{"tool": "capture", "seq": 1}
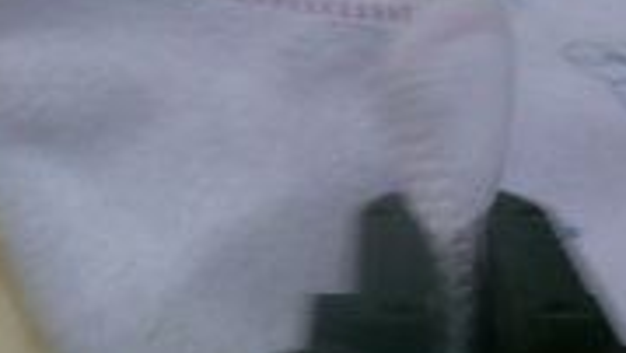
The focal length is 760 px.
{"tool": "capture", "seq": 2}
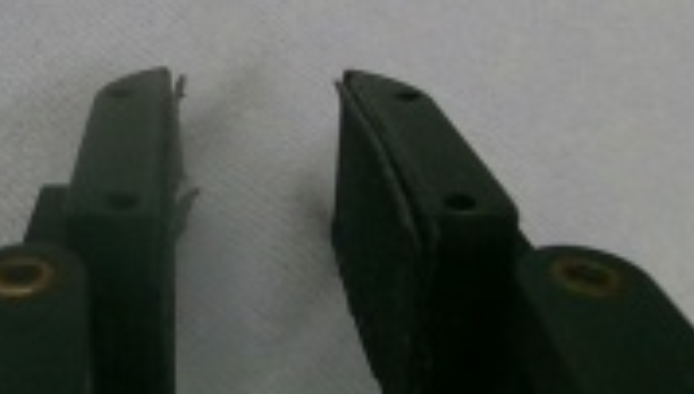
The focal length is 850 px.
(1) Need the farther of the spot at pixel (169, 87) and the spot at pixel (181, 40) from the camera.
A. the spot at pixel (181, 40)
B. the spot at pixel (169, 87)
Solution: A
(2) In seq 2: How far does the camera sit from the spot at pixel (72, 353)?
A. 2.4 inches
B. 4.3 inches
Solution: A
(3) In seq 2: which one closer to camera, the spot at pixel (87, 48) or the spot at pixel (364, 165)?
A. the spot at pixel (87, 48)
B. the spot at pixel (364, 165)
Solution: B
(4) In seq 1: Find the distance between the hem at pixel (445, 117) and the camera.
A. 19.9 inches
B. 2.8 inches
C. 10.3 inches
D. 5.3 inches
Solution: D
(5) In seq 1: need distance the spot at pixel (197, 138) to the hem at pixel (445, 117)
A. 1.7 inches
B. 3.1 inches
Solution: A
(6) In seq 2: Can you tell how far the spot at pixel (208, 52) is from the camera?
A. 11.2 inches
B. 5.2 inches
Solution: B
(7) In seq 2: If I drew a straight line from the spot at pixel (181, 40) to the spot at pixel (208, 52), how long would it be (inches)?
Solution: 0.2 inches
